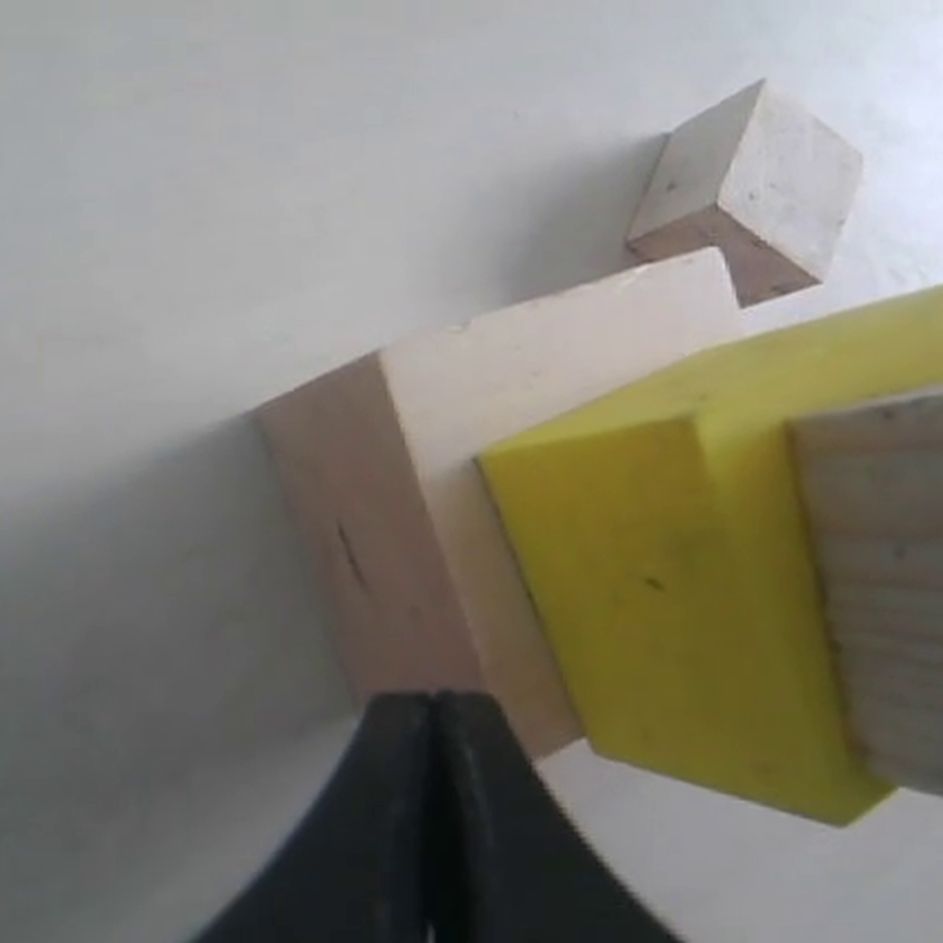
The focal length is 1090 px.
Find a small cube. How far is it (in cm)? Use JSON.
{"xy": [755, 179], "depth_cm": 27.7}
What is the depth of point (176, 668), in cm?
24.8
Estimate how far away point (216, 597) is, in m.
0.253
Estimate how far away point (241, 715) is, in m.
0.254
